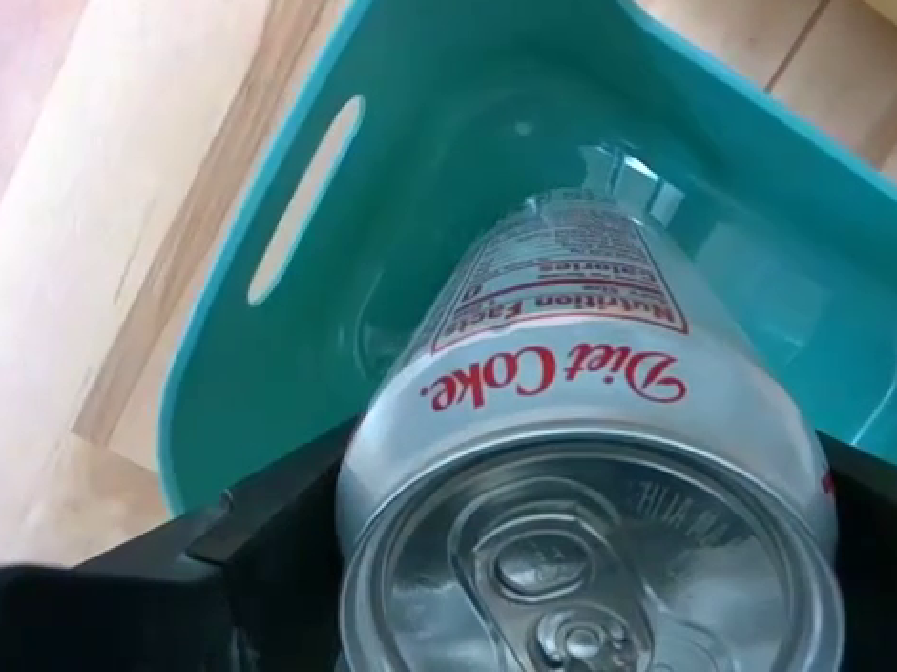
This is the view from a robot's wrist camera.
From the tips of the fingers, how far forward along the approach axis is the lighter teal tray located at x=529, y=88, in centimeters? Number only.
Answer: 8.5
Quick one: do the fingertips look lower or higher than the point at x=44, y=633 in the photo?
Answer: Higher.
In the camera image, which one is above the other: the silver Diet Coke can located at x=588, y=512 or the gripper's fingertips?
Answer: The gripper's fingertips.
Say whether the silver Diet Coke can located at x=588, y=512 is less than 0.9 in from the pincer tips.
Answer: Nope.
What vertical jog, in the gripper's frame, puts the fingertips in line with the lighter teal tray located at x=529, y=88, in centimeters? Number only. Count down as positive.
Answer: -6.1
